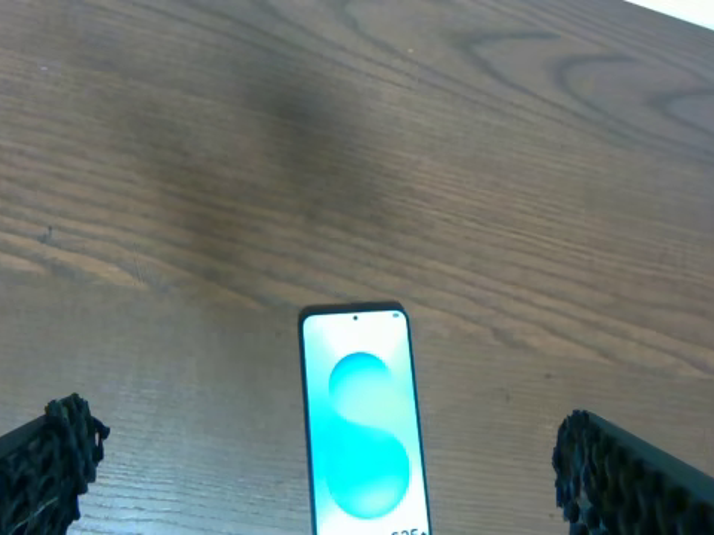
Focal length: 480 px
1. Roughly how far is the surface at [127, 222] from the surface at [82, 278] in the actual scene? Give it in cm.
4.5cm
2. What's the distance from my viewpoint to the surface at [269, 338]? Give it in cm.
31.3cm
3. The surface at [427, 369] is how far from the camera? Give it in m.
0.340m
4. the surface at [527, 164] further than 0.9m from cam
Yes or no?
No
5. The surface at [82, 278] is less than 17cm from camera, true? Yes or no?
No
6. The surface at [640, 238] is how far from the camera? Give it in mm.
422mm
